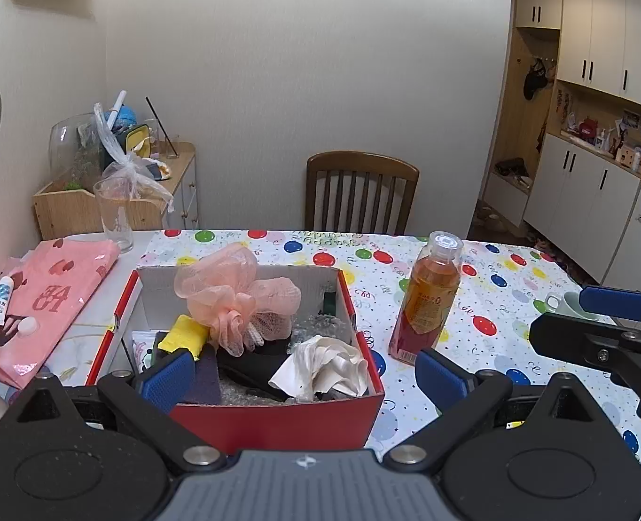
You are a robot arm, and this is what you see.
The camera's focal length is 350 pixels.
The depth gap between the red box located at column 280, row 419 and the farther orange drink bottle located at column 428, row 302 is 12.6 cm.
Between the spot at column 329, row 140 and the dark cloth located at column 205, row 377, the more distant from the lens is the spot at column 329, row 140.
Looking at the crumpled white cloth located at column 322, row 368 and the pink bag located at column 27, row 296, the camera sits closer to the crumpled white cloth.
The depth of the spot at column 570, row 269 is 214.1 cm.
